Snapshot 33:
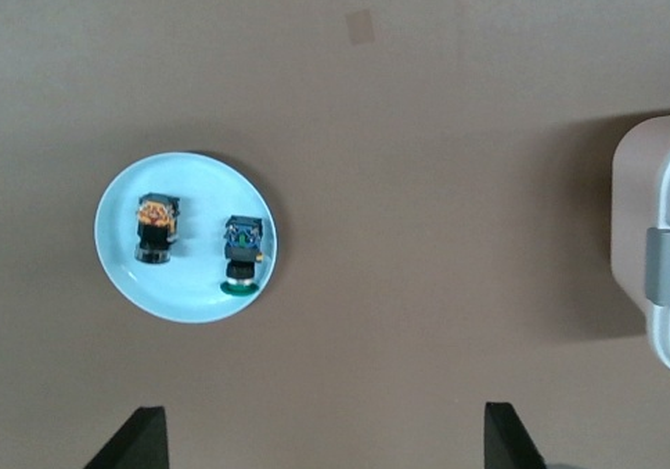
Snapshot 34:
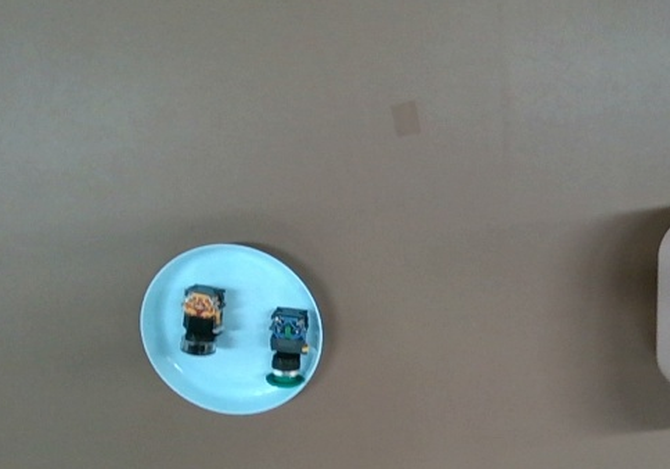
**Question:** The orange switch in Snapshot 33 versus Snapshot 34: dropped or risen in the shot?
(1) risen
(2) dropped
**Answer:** 1

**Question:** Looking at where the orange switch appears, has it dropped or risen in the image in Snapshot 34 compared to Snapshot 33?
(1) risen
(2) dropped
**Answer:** 2

